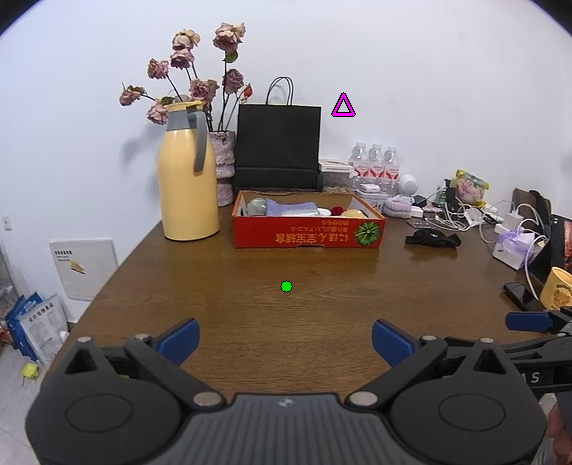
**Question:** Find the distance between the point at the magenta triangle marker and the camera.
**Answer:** That's 77.5 cm.

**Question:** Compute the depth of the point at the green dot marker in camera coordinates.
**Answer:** Around 42.8 cm.

